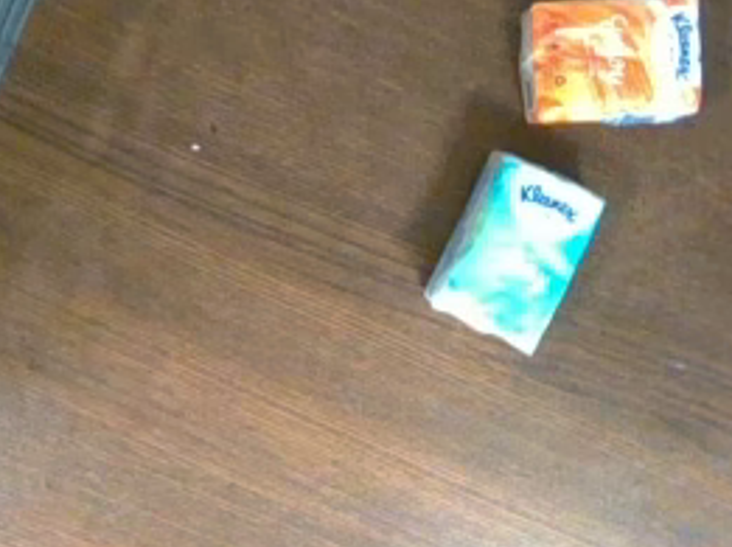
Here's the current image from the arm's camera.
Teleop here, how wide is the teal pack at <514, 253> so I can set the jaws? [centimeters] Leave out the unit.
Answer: 5.3
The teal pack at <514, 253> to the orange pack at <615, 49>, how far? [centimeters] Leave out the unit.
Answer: 9.9
